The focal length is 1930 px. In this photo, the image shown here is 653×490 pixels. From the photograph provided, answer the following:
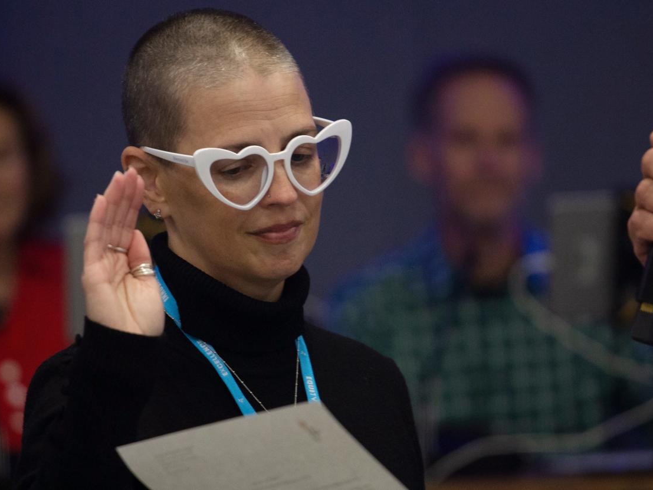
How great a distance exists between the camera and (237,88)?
3.03m

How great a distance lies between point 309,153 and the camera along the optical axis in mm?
3170

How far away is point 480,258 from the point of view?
9223 mm

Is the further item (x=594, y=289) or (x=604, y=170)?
(x=604, y=170)

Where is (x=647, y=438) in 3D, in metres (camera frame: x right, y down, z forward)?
(1.55, 0.94, 9.37)

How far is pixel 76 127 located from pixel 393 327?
1.74m

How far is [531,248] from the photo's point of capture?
9.26 metres

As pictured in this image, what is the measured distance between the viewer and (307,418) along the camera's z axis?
243 cm

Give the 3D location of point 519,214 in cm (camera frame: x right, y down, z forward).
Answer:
(93, -15, 933)

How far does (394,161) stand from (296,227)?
19.9ft

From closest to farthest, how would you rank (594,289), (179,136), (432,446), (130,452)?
(130,452), (179,136), (594,289), (432,446)

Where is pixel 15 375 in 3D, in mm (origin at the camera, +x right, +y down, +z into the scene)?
(-1324, 554, 8220)

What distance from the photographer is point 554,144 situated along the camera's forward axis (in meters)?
9.48

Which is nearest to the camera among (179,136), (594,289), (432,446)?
(179,136)

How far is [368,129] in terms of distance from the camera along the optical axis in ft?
30.0

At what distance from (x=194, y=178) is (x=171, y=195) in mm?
132

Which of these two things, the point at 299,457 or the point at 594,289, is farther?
the point at 594,289

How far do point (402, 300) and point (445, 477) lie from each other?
862mm

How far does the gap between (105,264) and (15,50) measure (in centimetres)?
615

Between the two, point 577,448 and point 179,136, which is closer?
point 179,136

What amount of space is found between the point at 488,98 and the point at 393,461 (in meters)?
5.91

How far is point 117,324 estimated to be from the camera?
2.61 m

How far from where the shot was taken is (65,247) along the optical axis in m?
8.53
